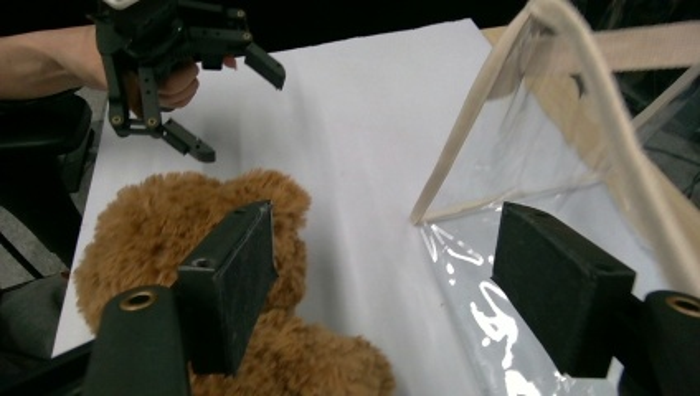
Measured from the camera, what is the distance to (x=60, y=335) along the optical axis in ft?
0.921

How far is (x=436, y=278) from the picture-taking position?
0.305m

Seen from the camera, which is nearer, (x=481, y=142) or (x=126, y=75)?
(x=126, y=75)

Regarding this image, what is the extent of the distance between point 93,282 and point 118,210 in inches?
1.57

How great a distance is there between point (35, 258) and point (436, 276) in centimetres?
121.9

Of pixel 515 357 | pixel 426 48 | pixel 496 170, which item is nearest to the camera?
pixel 515 357

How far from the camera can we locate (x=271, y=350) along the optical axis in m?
0.180

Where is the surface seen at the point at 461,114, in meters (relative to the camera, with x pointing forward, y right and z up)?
(0.215, 0.067, 0.050)

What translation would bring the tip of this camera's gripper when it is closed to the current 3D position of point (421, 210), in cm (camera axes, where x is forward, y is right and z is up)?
(19.7, 5.3, -0.4)

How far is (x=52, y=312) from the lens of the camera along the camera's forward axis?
0.364 meters

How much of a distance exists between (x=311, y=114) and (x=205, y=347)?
37.5cm

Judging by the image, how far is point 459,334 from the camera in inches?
10.95

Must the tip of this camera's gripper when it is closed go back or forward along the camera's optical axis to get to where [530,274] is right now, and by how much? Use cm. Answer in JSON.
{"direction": "back", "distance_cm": 2.8}

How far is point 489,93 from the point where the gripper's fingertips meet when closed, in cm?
12.9

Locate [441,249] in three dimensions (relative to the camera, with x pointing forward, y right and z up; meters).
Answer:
(0.320, 0.082, -0.046)

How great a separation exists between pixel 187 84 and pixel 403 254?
0.247 meters

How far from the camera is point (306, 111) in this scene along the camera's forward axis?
16.69 inches

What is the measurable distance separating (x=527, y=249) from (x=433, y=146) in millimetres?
318

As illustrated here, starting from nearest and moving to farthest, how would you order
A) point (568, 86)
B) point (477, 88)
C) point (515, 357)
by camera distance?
1. point (477, 88)
2. point (515, 357)
3. point (568, 86)

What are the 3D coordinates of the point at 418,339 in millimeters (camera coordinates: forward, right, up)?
(276, 53, -109)

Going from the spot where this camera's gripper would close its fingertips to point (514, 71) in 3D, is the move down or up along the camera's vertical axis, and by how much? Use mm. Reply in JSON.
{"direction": "up", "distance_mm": 75}

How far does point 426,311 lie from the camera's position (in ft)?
0.947

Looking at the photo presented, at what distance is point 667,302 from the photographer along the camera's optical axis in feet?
0.203

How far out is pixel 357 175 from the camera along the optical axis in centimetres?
37.0

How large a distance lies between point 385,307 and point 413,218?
85mm

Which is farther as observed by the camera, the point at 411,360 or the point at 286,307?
the point at 411,360

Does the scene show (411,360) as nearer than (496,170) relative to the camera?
Yes
